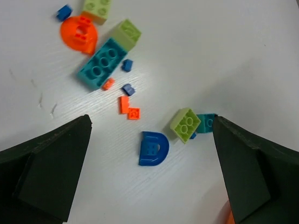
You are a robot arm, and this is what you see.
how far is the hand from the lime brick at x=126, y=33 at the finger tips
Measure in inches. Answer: roughly 7.1 inches
